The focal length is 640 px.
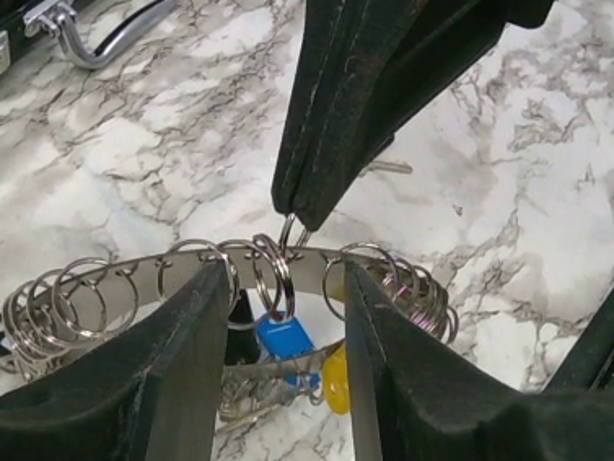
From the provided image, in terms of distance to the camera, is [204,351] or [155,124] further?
[155,124]

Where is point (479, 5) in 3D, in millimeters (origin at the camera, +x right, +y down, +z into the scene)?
(45, -59, 164)

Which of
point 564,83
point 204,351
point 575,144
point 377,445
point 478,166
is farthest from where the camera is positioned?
point 564,83

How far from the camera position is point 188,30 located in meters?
0.404

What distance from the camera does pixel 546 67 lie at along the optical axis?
519mm

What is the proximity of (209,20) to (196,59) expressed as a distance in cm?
3.8

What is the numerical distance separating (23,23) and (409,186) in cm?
24.0

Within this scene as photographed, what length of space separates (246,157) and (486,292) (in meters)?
0.165

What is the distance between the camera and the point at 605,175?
481 millimetres

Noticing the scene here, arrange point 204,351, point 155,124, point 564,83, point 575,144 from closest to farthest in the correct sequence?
point 204,351, point 155,124, point 575,144, point 564,83

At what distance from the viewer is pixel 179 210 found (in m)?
0.342

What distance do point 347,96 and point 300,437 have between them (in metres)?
0.215

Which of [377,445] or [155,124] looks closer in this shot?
[377,445]

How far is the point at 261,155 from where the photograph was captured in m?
0.377

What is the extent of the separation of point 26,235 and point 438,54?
226 mm

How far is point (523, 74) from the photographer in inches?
19.87

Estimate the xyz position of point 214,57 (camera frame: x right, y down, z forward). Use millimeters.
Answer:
(-59, -110, 400)

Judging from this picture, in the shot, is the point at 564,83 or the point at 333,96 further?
the point at 564,83

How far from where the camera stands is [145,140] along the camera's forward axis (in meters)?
0.354

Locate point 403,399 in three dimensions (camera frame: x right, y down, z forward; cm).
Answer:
(1.1, 2.0, 7.5)

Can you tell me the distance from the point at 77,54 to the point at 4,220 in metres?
0.101

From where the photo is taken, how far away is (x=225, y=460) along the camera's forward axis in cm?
29.1

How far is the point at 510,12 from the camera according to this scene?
0.165m
